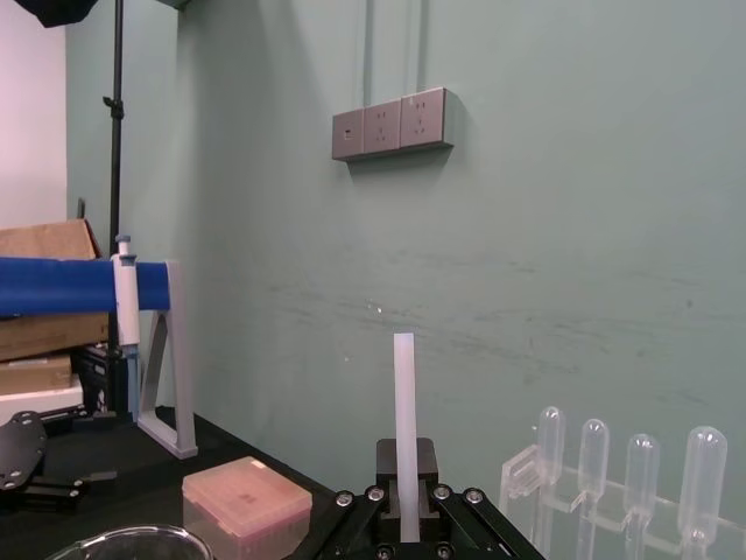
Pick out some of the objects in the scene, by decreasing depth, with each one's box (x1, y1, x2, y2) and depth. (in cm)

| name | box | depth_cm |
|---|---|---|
| cardboard box | [0, 219, 108, 360] | 157.2 |
| cardboard box | [0, 356, 71, 394] | 156.2 |
| pink plastic box | [183, 457, 312, 560] | 43.3 |
| white micropipette | [534, 406, 565, 556] | 24.8 |
| white micropipette | [576, 419, 610, 560] | 23.6 |
| white micropipette | [624, 434, 660, 560] | 21.5 |
| white micropipette | [677, 427, 727, 560] | 19.5 |

